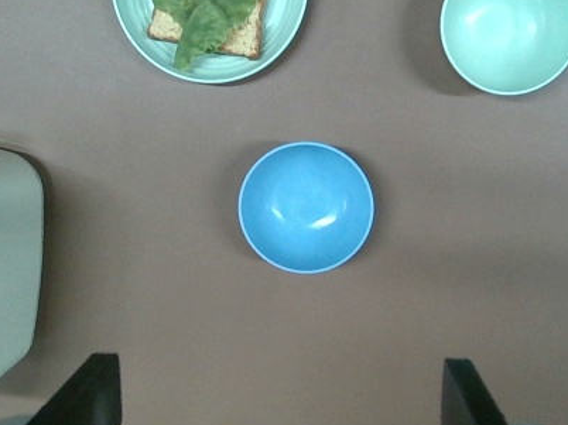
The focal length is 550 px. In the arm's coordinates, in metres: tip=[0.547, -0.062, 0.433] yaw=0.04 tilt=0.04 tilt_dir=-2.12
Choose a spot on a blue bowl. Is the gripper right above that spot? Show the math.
Blue bowl: at (307, 202)
Spot straight below the gripper: (315, 191)
Gap right in the image ≈ -0.009 m
Gap up in the image ≈ -0.012 m
Image right, in the arm's axes = (cos(yaw), sin(yaw)) = (cos(0.04), sin(0.04)) = (0.999, 0.040)
Image up, in the arm's axes = (-sin(yaw), cos(yaw)) = (-0.040, 0.999)
Move = gap right × image right + gap up × image up = -0.009 × (0.999, 0.040) + (-0.012) × (-0.040, 0.999) = (-0.009, -0.012) m
Goal = tip + move = (0.547, -0.062) + (-0.009, -0.012) = (0.538, -0.074) m
Distance to move = √((-0.009)² + (-0.012)²) = 0.015 m
Lined up (within 0.02 m)? 0.015 < 0.02, so yes
